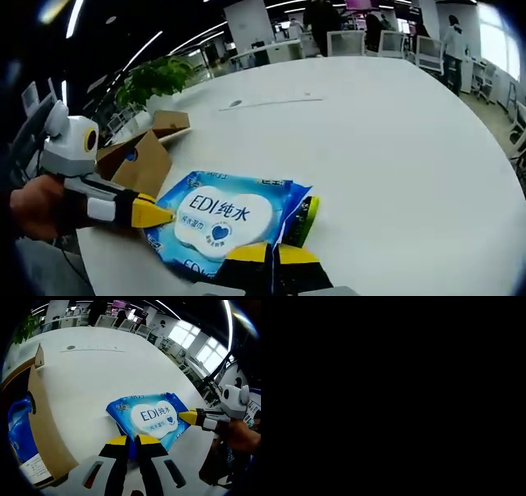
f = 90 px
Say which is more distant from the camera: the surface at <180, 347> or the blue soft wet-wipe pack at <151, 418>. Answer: In terms of distance to the camera, between the surface at <180, 347> and the blue soft wet-wipe pack at <151, 418> the larger belongs to the surface at <180, 347>.
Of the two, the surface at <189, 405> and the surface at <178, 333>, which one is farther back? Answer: In terms of distance to the camera, between the surface at <189, 405> and the surface at <178, 333> the larger belongs to the surface at <178, 333>.
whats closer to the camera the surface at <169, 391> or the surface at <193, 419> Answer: Between the surface at <169, 391> and the surface at <193, 419>, the one closer to the camera is the surface at <193, 419>.
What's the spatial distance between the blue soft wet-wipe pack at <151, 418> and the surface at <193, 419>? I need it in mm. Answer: As the crow flies, the blue soft wet-wipe pack at <151, 418> to the surface at <193, 419> is 101 millimetres.
